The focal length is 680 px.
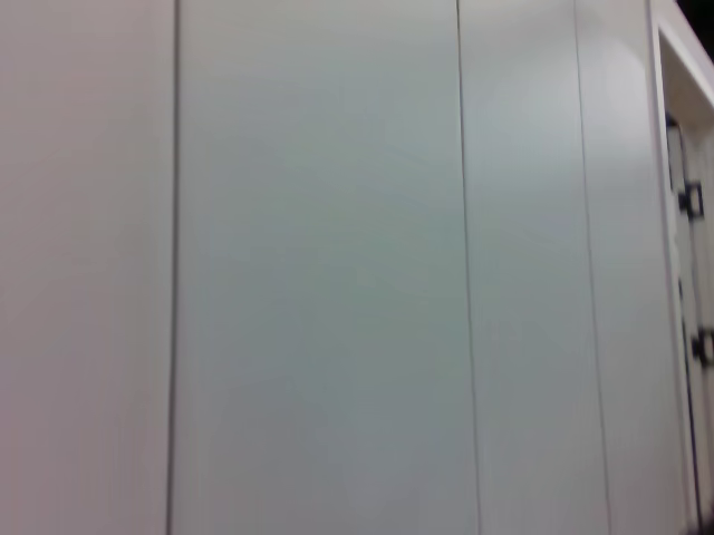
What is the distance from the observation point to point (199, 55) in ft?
1.476

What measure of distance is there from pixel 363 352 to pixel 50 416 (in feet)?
0.874

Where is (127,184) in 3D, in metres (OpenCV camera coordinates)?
(-0.129, -0.050, 0.398)

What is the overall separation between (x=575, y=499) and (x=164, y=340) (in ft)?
2.178

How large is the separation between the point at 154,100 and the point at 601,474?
819 mm

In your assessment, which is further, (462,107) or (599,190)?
(599,190)

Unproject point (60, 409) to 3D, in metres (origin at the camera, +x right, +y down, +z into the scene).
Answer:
(-0.149, 0.072, 0.355)

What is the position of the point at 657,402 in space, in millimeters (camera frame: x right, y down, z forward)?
(547, 236, 1219)

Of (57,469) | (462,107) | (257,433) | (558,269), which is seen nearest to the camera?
(57,469)

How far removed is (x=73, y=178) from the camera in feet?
1.218

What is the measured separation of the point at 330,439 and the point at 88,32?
32.1cm

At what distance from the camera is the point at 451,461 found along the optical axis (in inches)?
25.45

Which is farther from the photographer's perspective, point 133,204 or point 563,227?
point 563,227

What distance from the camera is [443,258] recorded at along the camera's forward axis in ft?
2.234

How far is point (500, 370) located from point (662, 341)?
677mm

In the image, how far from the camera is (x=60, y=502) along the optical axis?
0.351m

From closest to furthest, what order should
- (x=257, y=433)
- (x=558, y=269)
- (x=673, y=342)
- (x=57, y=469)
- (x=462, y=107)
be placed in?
(x=57, y=469) < (x=257, y=433) < (x=462, y=107) < (x=558, y=269) < (x=673, y=342)

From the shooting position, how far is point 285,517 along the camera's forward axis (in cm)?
47.0

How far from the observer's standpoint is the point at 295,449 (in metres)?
0.484

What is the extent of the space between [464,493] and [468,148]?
0.358 meters

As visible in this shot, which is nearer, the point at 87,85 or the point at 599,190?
the point at 87,85

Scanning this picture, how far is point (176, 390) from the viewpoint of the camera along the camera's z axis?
412mm

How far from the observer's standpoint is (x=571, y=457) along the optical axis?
88.3 centimetres
